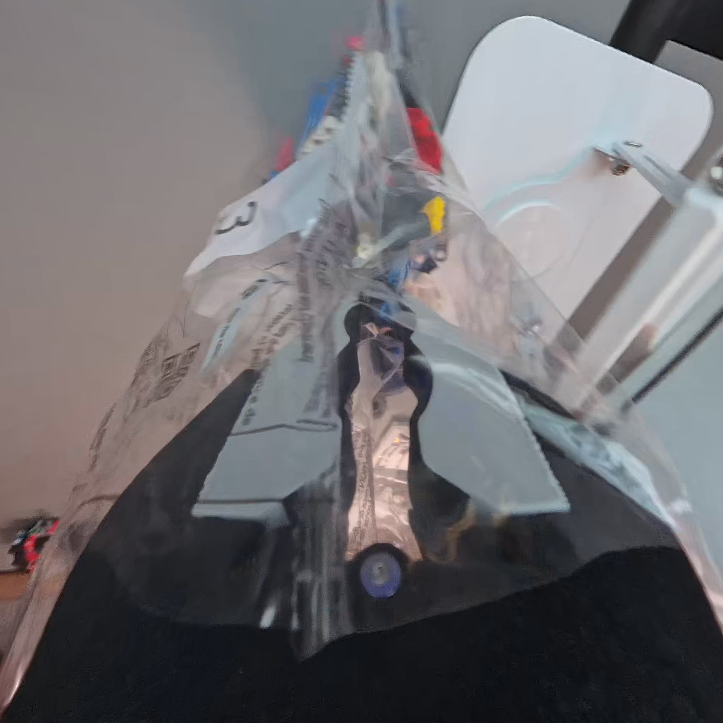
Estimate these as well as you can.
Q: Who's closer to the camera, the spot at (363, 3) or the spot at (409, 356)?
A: The spot at (409, 356)
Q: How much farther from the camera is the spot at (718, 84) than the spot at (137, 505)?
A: 0.129m
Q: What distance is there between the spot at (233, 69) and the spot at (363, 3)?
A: 0.072m
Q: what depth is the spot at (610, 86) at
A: 0.192m
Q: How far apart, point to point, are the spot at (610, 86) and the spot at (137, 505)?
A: 0.284m
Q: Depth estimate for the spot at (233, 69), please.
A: 0.183m
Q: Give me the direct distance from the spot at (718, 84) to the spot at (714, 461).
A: 0.248m
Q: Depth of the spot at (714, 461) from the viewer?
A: 0.096m
